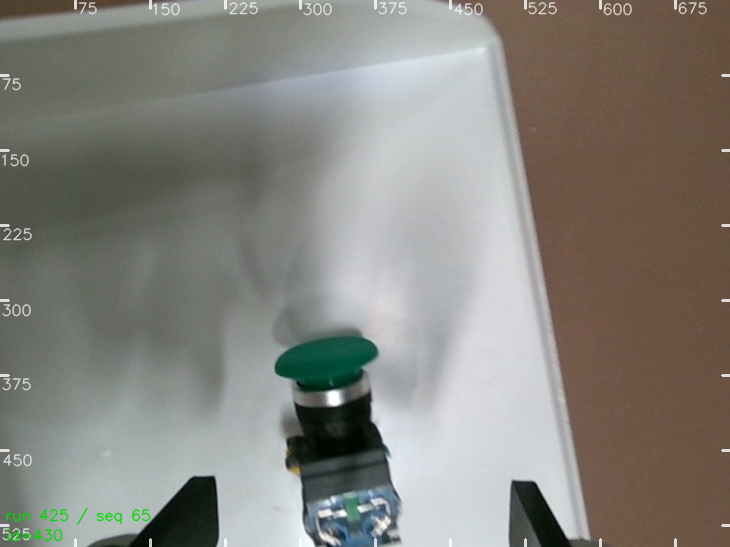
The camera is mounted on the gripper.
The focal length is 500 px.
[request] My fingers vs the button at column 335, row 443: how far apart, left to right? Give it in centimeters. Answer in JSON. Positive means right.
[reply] {"right_cm": -1.3}
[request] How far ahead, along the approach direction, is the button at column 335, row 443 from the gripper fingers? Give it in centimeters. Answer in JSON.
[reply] {"value_cm": 2.2}
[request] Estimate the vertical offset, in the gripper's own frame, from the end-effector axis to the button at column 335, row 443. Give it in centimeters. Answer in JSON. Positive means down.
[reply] {"down_cm": -0.8}
